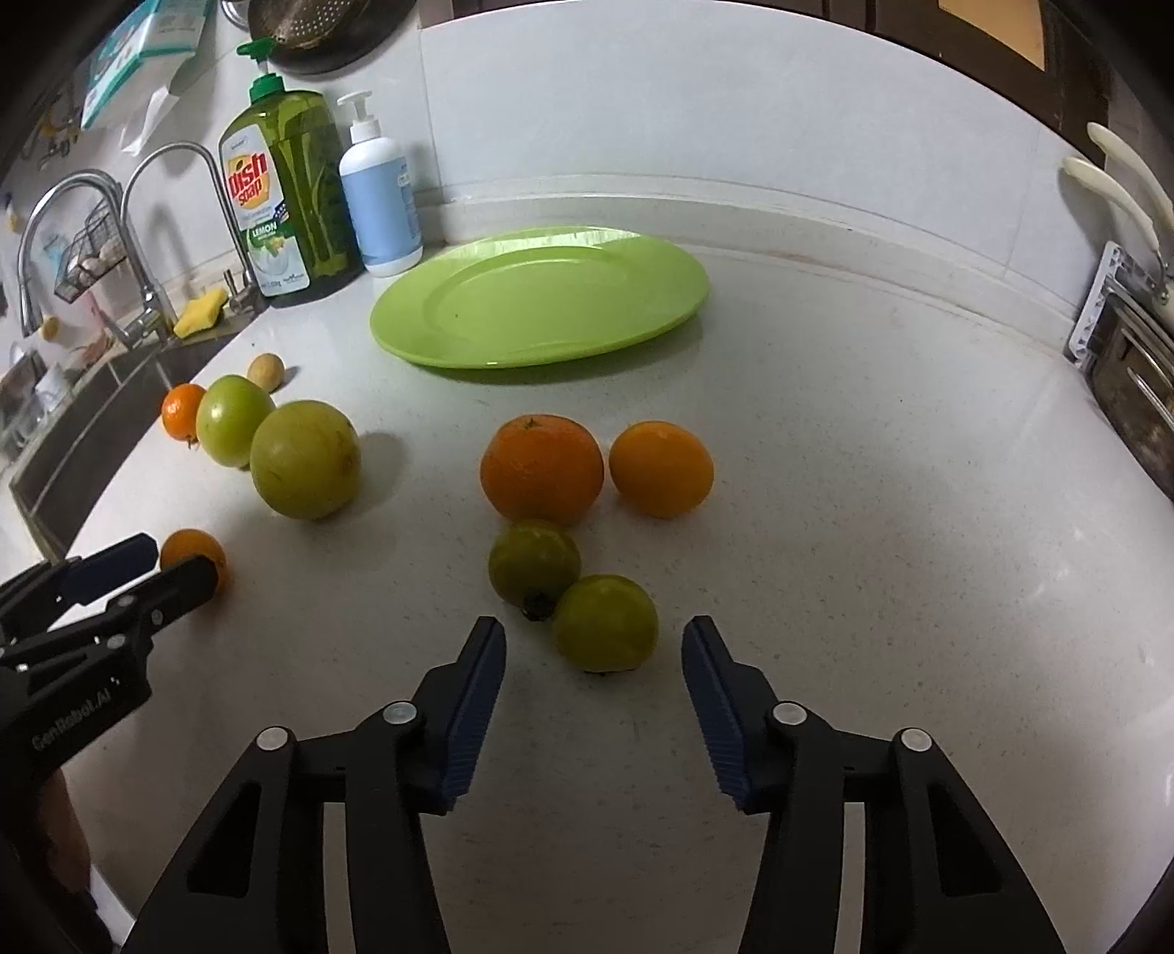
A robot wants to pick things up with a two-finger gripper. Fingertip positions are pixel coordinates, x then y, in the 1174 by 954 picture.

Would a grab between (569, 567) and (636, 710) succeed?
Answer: No

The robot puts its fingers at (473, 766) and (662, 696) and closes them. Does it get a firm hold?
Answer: No

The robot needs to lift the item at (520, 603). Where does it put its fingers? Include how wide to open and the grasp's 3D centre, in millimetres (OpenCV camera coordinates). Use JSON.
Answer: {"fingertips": [[459, 580], [626, 541]], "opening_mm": 57, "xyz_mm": [-17, 19, 147]}

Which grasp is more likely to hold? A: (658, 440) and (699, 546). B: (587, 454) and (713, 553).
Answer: A

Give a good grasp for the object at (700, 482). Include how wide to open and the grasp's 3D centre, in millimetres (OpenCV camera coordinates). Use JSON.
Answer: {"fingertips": [[619, 424], [691, 579]], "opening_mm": 77, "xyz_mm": [21, -5, 165]}

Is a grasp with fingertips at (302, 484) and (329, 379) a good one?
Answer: No

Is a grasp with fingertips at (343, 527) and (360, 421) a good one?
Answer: Yes

